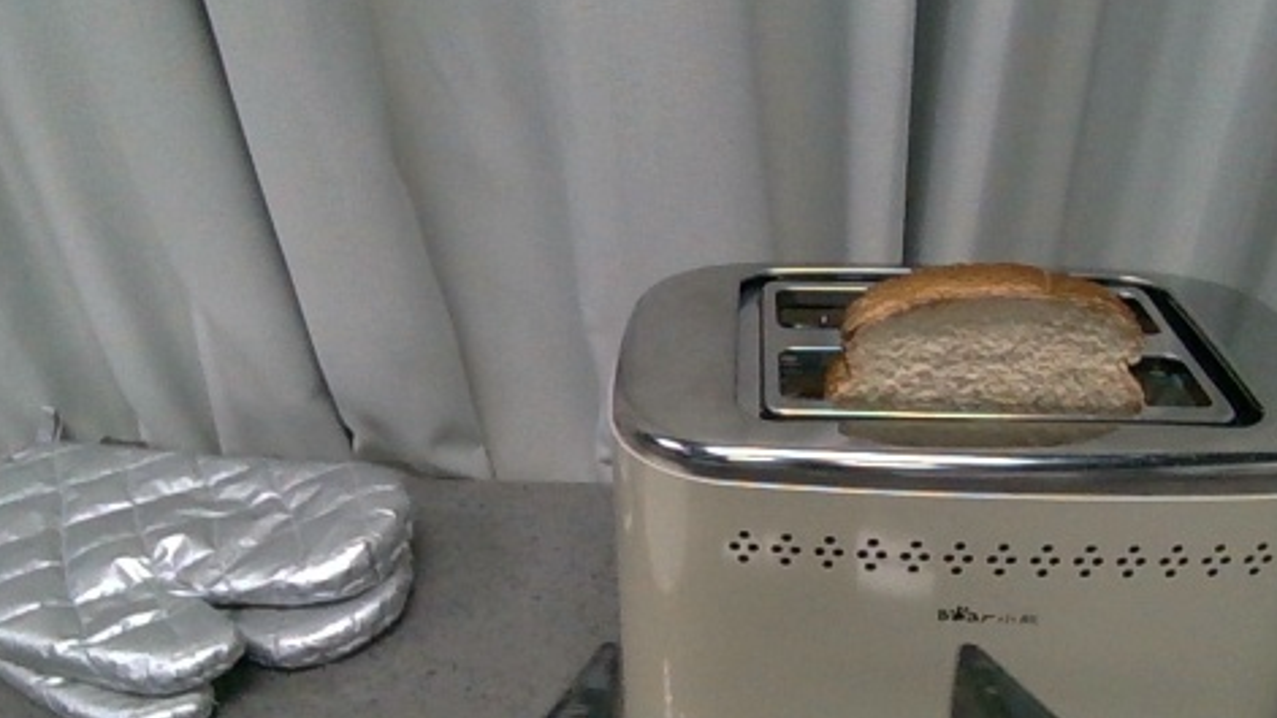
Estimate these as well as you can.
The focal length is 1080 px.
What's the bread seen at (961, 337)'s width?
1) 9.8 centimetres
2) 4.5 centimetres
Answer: 2)
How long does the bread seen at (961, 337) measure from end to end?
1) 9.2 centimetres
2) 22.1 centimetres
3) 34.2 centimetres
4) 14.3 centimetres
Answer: 1)
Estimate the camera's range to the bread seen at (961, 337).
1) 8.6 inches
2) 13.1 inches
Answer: 2)
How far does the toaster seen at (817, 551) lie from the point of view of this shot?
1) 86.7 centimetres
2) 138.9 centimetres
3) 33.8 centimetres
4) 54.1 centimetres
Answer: 3)
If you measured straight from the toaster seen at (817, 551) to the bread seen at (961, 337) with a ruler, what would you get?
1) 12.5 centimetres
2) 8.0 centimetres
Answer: 2)
